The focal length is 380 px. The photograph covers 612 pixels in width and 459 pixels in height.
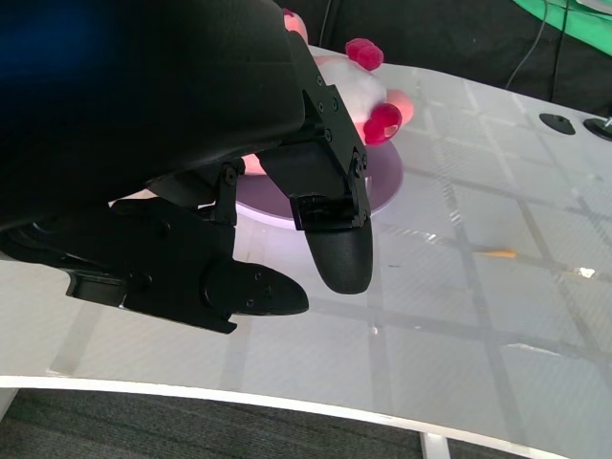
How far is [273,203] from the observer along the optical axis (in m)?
0.30

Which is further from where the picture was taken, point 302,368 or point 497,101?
point 497,101

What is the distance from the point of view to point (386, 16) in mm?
805

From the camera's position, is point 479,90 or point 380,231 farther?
point 479,90

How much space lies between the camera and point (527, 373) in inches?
10.36

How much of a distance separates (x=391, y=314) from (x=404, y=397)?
0.06 m

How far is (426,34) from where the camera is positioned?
0.82 metres

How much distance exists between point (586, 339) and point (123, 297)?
34.4 cm

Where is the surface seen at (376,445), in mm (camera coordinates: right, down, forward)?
(147, 488, 851)

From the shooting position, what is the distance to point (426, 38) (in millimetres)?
828

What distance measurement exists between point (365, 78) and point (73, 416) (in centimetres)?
84.0

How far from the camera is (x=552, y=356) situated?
10.98 inches

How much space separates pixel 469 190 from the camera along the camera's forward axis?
0.40 metres

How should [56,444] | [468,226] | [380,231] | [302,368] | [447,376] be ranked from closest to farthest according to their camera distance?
[302,368] < [447,376] < [380,231] < [468,226] < [56,444]

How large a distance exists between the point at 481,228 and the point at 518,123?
0.29 metres

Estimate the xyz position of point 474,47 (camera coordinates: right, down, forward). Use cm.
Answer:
(36.2, -40.4, 83.3)

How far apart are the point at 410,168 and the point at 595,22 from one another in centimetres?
74.5

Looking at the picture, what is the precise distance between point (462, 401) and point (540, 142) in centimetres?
44.0

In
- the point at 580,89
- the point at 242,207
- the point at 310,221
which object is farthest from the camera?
the point at 580,89

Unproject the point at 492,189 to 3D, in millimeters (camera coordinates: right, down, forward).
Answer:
(200, -44, 415)

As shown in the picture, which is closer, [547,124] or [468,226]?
[468,226]

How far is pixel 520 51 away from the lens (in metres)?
0.83

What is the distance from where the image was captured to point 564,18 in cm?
79.5
